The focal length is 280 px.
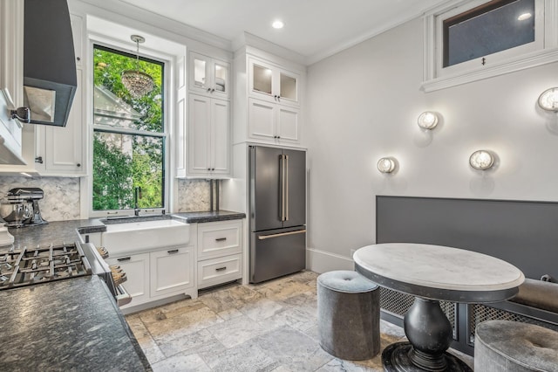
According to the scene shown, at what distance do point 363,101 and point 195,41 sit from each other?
2.16 meters

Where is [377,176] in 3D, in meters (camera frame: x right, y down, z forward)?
(1.15, -0.11, 3.29)

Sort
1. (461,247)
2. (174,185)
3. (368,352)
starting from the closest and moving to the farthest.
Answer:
(368,352) < (461,247) < (174,185)

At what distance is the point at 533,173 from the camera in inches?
88.5

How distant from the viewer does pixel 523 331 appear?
1.50 metres

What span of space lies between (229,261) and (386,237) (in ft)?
6.03

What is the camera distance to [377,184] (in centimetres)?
329

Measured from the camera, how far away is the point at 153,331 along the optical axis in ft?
7.95

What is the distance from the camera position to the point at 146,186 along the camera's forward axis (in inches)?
139

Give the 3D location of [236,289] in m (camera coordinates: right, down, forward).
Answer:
(-0.50, 1.23, 3.39)

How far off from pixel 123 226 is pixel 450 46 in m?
3.76

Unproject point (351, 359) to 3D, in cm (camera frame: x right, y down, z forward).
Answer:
(52, 124, 204)

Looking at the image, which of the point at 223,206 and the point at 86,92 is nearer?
the point at 86,92

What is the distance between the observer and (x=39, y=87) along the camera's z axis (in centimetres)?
122

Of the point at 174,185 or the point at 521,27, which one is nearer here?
the point at 521,27

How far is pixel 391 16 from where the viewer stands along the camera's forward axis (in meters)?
3.06

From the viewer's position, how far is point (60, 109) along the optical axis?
1.61 m

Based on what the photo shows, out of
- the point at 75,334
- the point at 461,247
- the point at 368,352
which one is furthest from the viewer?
the point at 461,247

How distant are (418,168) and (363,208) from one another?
788 mm

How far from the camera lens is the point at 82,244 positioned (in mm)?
1621

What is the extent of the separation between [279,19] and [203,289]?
126 inches

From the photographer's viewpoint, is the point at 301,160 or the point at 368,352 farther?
the point at 301,160

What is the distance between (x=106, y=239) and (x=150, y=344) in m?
0.97
